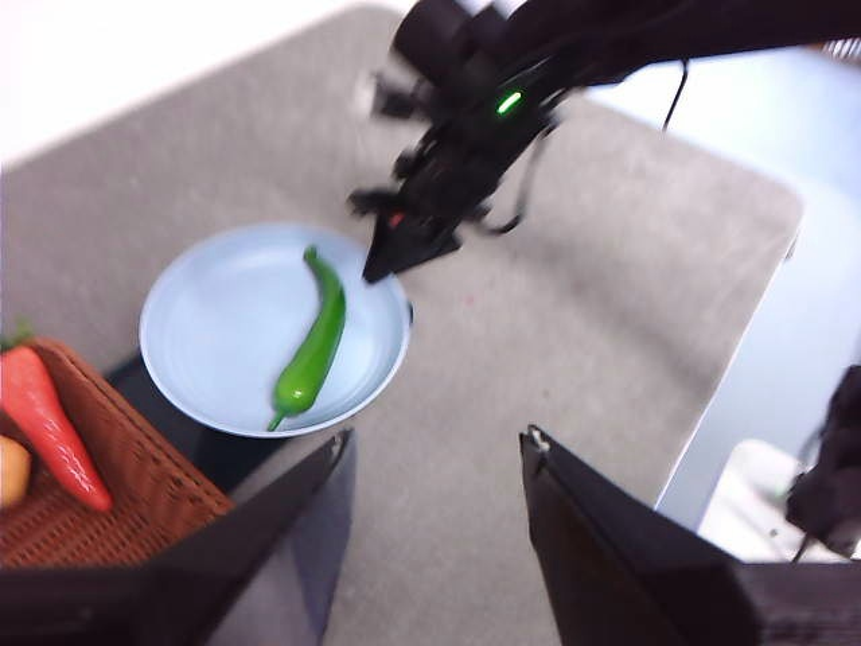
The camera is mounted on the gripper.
**offset fingertips→the basket seen at (x=120, y=471), gripper frame, all three axes
Measure in m.**
left by 0.243 meters, down by 0.197 meters, forward by 0.283 meters

**Determine the axial distance between the fingertips and the pepper seen at (x=312, y=346). Measure in m.**
~0.402 meters

**What lateral correction lines the TCP up with the pepper seen at (x=312, y=346) in m?**
left by 0.117 meters

